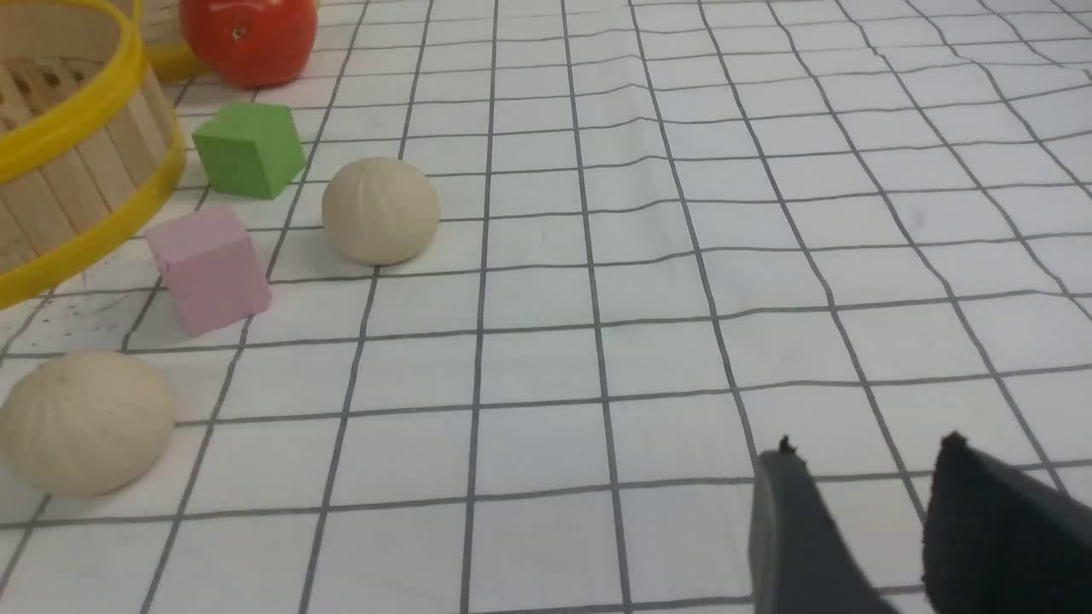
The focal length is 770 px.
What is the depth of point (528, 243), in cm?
35.7
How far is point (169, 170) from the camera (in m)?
0.399
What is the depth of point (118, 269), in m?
0.356
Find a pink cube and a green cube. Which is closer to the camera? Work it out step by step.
Pink cube: pixel (202, 248), depth ≈ 30.2 cm
Green cube: pixel (248, 139), depth ≈ 37.0 cm
Compare the depths: 30.2 < 37.0
Closer to the camera: pink cube
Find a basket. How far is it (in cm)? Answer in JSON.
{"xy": [92, 159], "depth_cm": 34.6}
